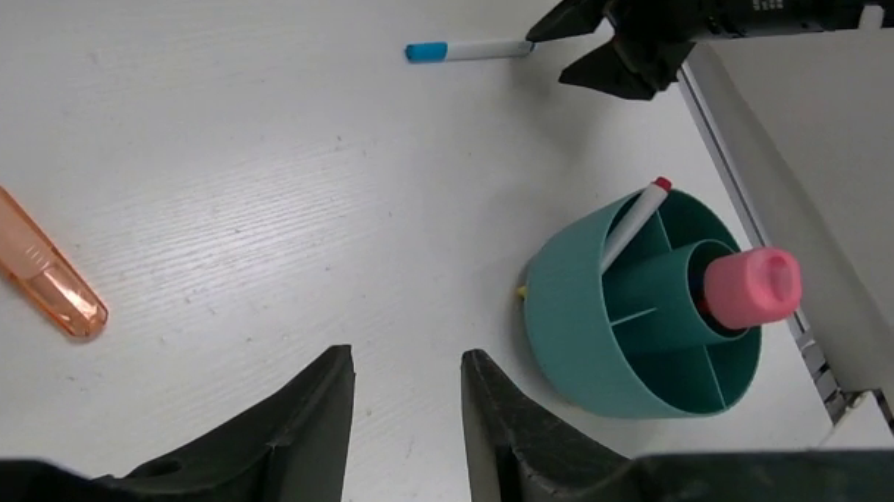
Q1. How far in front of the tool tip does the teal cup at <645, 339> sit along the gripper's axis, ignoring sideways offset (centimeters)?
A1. 12.6 cm ahead.

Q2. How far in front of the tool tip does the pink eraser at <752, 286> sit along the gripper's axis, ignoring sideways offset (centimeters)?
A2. 11.4 cm ahead.

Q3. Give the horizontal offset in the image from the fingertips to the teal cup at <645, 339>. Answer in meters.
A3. It comes to 0.144 m right.

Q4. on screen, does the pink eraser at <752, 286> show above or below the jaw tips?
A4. The pink eraser at <752, 286> appears above the jaw tips in the shot.

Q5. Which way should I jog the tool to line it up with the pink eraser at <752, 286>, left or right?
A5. Confirmed: right.

